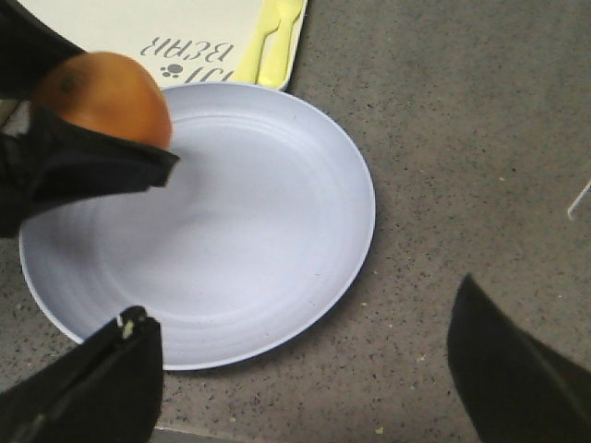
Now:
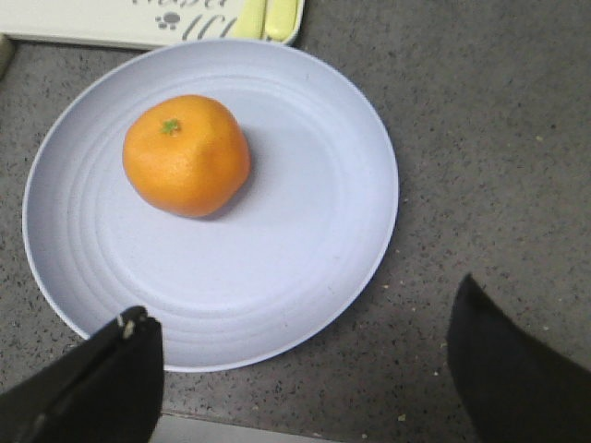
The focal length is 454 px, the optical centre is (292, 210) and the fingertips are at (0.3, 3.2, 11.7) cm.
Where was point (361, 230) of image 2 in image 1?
[341, 249]
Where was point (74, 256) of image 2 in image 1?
[65, 264]
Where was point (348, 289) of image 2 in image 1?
[326, 300]
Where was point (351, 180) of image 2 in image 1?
[332, 207]
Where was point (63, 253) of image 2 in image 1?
[54, 261]
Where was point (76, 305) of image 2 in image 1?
[62, 309]
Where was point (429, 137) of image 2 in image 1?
[404, 174]
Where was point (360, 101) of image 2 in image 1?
[343, 139]
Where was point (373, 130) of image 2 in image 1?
[353, 162]
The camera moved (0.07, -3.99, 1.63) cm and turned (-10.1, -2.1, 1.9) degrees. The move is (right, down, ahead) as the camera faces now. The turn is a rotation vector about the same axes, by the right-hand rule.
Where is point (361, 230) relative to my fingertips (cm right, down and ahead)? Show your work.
Same point in image 1: (341, 249)
Lens distortion: small
With the camera's turn undone = (341, 249) rotated by (10.1, 2.1, -1.9) degrees = (358, 167)
Disparity in y = 167 - 230 = -63 px
Pixels from centre = 167 - 210 = -43 px
Depth = (focal length * move down - pixels from centre * move ahead) / disparity = (454 * (-3.99) - (-43) * 1.63) / (-63) = (-1811.46 - (-70.09)) / (-63) = -1741.37 / (-63) = 27.6 cm
Right of the camera = (x - centre x) * depth / focal length = (361 - 292) * 27.6 / 454 = 4.2 cm
Down from the camera = (y - centre y) * depth / focal length = (230 - 210) * 27.6 / 454 = 1.2 cm
Offset = (right, down, depth) - fingertips = (4.2, 1.2, 27.6) - (0.3, 3.2, 11.7) = (3.9, -2.0, 15.9) cm
Between the fingers? no
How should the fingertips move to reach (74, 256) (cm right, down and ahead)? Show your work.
Same point in image 1: (65, 264)
Lens distortion: small
With the camera's turn undone = (65, 264) rotated by (10.1, 2.1, -1.9) degrees = (87, 191)
Disparity in y = 191 - 256 = -65 px
Pixels from centre = 191 - 210 = -19 px
Depth = (focal length * move down - pixels from centre * move ahead) / disparity = (454 * (-3.99) - (-19) * 1.63) / (-65) = (-1811.46 - (-30.97)) / (-65) = -1780.49 / (-65) = 27.4 cm
Right of the camera = (x - centre x) * depth / focal length = (74 - 292) * 27.4 / 454 = -13.2 cm
Down from the camera = (y - centre y) * depth / focal length = (256 - 210) * 27.4 / 454 = 2.8 cm
Offset = (right, down, depth) - fingertips = (-13.2, 2.8, 27.4) - (0.3, 3.2, 11.7) = (-13.5, -0.4, 15.7) cm
Between the fingers? no
